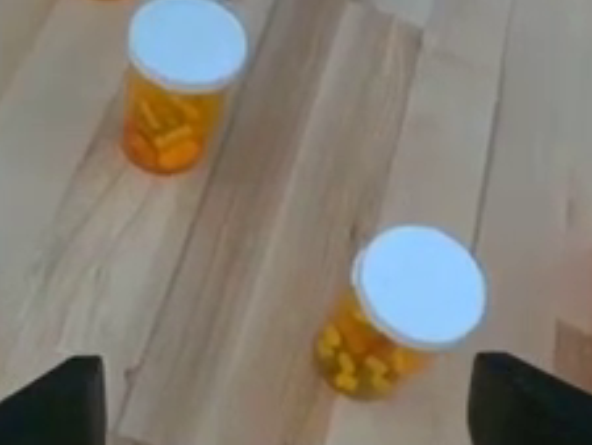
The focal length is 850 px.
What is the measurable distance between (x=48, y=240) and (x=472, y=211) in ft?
0.633

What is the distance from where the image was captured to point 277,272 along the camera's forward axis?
35.8 cm

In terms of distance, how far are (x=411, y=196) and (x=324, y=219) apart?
0.046 metres

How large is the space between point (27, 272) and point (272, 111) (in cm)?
14.0

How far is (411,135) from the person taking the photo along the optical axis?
418 millimetres

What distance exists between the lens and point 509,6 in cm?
48.8

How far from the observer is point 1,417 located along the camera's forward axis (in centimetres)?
8.3

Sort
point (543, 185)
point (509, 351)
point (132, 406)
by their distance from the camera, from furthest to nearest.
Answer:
1. point (543, 185)
2. point (509, 351)
3. point (132, 406)

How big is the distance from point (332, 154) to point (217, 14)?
9.5 cm

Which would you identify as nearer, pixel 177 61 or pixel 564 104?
pixel 177 61

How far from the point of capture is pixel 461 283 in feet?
0.981

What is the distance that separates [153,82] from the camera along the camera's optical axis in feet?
1.041

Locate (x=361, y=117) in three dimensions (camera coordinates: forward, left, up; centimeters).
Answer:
(41.5, -3.0, 5.0)

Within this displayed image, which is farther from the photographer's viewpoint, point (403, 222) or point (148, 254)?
point (403, 222)

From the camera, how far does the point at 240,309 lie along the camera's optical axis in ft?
1.130

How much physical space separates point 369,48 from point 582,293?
0.519ft

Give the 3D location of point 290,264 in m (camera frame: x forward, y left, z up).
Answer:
(0.362, 0.003, -0.018)

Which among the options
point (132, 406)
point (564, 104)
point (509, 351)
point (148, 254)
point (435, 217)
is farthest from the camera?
point (564, 104)

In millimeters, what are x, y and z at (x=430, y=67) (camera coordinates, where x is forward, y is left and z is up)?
(446, -67, 79)

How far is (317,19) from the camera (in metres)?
0.441

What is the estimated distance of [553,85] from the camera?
46.4 centimetres

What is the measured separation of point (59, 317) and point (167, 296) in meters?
0.044
